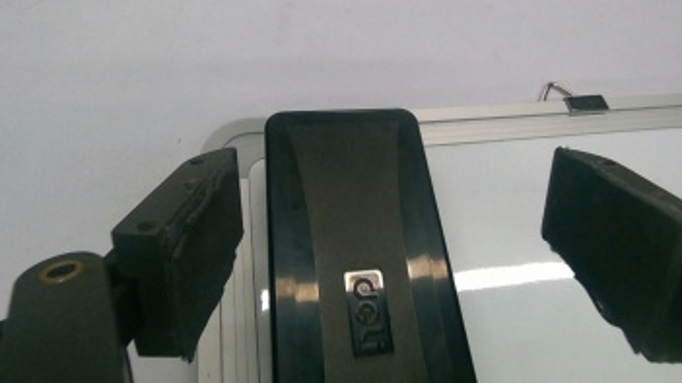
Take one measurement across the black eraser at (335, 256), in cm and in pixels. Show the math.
Physical size ~ 4.7 cm
Edge pixels: (270, 259), (445, 253)
Size in pixels = sqrt((445 - 270)**2 + (259 - 253)**2) = 175 px
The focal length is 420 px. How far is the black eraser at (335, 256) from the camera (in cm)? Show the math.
Depth = focal length * physical size / size in pixels = 420 * 4.7 / 175 = 11.3 cm
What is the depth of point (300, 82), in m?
0.190
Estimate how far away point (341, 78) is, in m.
0.193
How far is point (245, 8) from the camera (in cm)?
20.9
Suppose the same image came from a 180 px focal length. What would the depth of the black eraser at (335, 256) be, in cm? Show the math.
Depth = focal length * physical size / size in pixels = 180 * 4.7 / 175 = 4.8 cm
